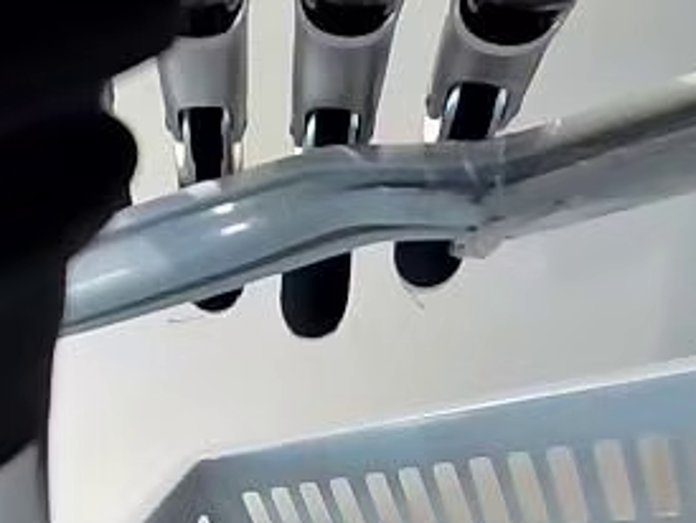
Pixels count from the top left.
> Could you estimate how far the grey handle located at 603,153 is from the camera in inches?
about 4.8 in
> What's the depth to point 692,463 in inches?
about 11.6 in
> From where this photo was taken, how far away is point 458,425 in inches?
about 12.6 in
> Can you tell if point 560,173 is closer to the camera than point 379,473?
yes
> Tell me the distance from the camera to point 631,488. In inches, please.
about 11.9 in
